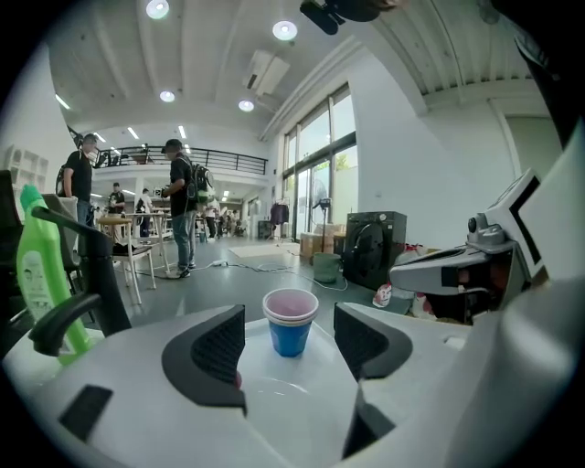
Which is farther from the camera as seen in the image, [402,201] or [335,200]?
[335,200]

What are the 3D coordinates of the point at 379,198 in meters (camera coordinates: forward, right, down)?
(1.941, 1.394, -0.576)

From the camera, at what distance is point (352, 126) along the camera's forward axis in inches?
97.81

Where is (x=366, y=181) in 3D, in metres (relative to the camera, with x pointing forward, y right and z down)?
(2.092, 1.274, -0.912)

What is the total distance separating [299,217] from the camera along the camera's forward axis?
174.45 inches

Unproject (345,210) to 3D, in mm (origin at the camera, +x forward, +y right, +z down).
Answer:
(2912, 1194, -538)

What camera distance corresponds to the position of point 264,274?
172.0 cm

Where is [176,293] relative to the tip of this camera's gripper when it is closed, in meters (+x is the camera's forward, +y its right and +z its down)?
(0.891, -1.074, 0.494)

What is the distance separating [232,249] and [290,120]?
15.722ft

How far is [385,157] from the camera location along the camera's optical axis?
176.9 centimetres

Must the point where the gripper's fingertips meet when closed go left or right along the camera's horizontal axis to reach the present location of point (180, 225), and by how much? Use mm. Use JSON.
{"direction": "left", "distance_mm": 1265}

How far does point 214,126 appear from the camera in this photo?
4512 mm

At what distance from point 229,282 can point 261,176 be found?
537.2cm

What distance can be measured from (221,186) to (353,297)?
6553 mm

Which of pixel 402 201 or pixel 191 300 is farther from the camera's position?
pixel 402 201

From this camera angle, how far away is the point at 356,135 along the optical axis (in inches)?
83.71

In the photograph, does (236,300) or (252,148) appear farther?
(252,148)

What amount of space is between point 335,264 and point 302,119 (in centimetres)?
511.5

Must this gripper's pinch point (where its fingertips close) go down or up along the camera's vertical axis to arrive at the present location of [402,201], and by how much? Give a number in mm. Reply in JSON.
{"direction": "up", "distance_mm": 533}

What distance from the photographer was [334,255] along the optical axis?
66.91 inches

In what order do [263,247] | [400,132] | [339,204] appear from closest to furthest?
1. [400,132]
2. [339,204]
3. [263,247]

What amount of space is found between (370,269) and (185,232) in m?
2.12

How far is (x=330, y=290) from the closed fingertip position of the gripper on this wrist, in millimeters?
1433

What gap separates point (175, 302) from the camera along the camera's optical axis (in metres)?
0.89

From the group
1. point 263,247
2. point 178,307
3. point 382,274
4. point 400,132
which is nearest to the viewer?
point 178,307

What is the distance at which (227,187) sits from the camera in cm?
593.5

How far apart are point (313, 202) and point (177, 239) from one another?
318.7 cm
